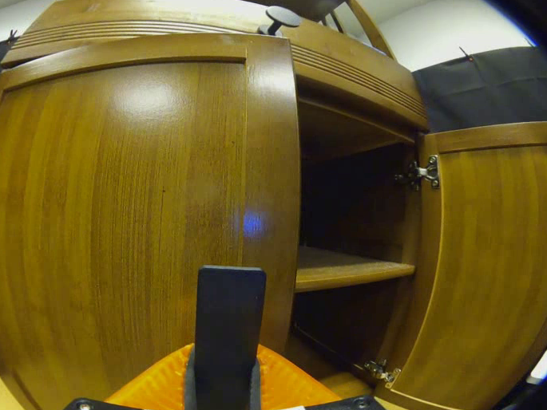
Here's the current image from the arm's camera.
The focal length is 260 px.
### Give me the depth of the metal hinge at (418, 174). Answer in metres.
approx. 0.321 metres

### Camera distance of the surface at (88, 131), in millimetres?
approx. 127 millimetres

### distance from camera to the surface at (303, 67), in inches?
approx. 9.1 inches

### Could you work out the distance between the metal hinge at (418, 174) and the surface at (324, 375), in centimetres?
approx. 44.1 centimetres

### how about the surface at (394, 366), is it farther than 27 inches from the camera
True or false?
false

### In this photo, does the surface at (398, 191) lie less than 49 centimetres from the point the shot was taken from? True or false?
true

